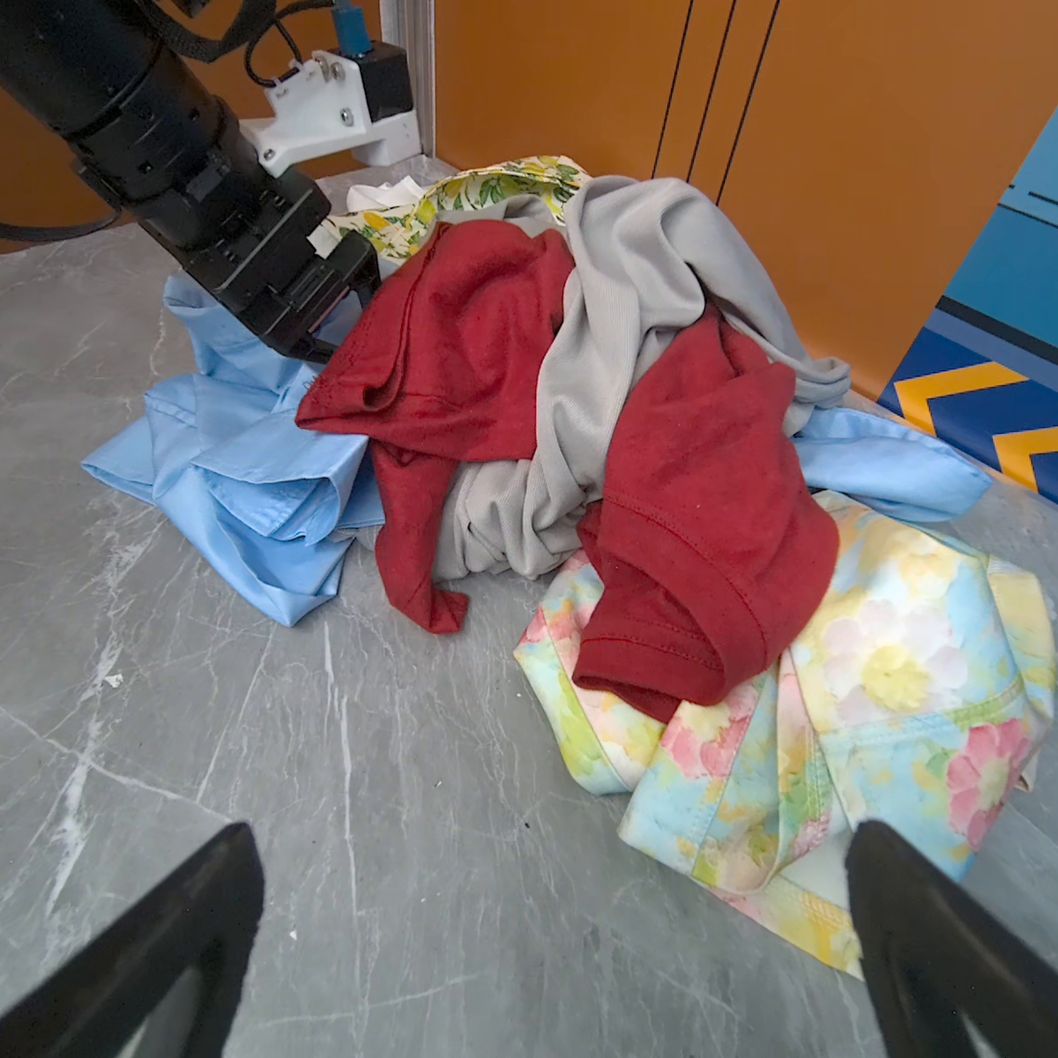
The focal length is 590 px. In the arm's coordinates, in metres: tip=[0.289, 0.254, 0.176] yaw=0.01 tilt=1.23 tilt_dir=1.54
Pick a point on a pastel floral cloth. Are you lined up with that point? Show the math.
Pastel floral cloth: at (870, 685)
Spot straight below the gripper: (494, 996)
Gap right in the image ≈ 0.135 m
Gap up in the image ≈ 0.082 m
Image right, in the arm's axes = (cos(yaw), sin(yaw)) = (cos(0.01), sin(0.01)) = (1.000, 0.010)
Image up, in the arm's axes = (-sin(yaw), cos(yaw)) = (-0.010, 1.000)
Move = gap right * image right + gap up * image up = 0.135 * (1.000, 0.010) + 0.082 * (-0.010, 1.000) = (0.134, 0.083) m
Goal = tip + move = (0.289, 0.254) + (0.134, 0.083) = (0.423, 0.337) m
Length of the move = sqrt(0.134^2 + 0.083^2) = 0.158 m
Lined up (within 0.02 m)? 0.158 >= 0.02, so no
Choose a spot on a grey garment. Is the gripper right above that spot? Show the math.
Grey garment: at (641, 275)
Spot straight below the gripper: (494, 996)
Gap right in the image ≈ 0.039 m
Gap up in the image ≈ 0.207 m
Image right, in the arm's axes = (cos(yaw), sin(yaw)) = (cos(0.01), sin(0.01)) = (1.000, 0.010)
Image up, in the arm's axes = (-sin(yaw), cos(yaw)) = (-0.010, 1.000)
Move = gap right * image right + gap up * image up = 0.039 * (1.000, 0.010) + 0.207 * (-0.010, 1.000) = (0.037, 0.207) m
Goal = tip + move = (0.289, 0.254) + (0.037, 0.207) = (0.326, 0.461) m
Length of the move = sqrt(0.037^2 + 0.207^2) = 0.210 m
Lined up (within 0.02 m)? 0.210 >= 0.02, so no
